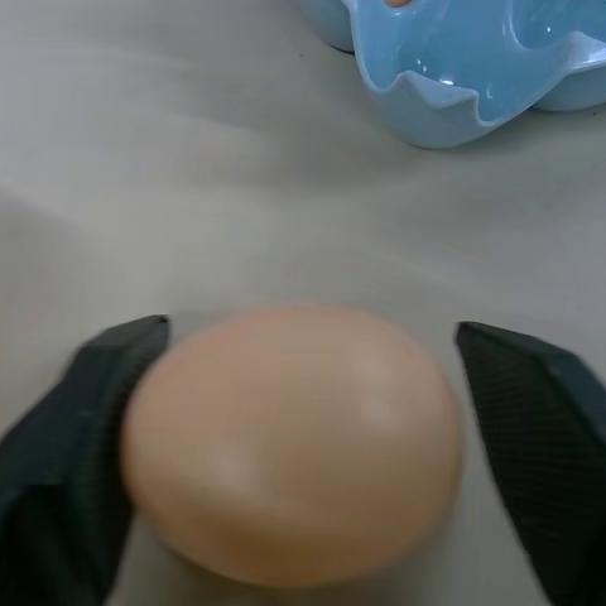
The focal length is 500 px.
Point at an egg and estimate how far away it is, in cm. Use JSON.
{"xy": [293, 436], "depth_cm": 6.5}
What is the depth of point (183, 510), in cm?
6.5
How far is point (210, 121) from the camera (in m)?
0.143
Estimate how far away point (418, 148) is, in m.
0.136
